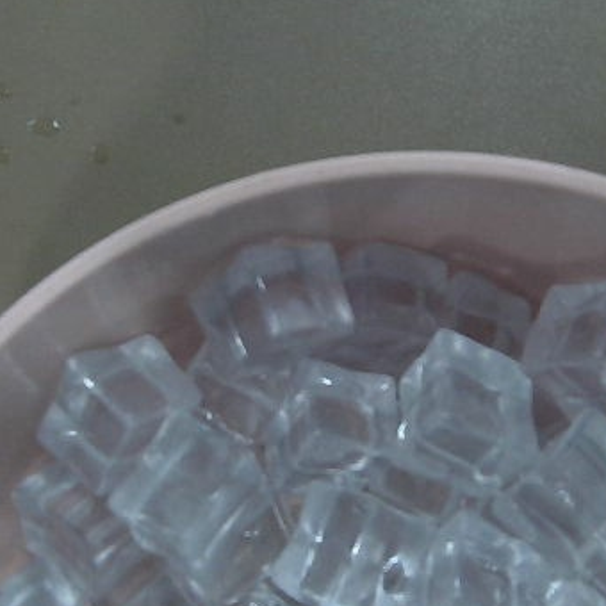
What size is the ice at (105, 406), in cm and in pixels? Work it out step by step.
Physical span ≈ 3.0 cm
Opposite edges: (54, 457), (164, 350)
Span in the image = sqrt((164 - 54)^2 + (457 - 350)^2) = 153 px
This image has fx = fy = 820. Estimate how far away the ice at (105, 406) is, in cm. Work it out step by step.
Distance = focal length * physical span / span in the image = 820 * 3.0 / 153 = 16.1 cm
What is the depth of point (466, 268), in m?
0.172
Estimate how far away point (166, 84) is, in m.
0.228
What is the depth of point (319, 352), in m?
0.169
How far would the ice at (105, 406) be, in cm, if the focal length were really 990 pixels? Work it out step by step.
Distance = focal length * physical span / span in the image = 990 * 3.0 / 153 = 19.4 cm
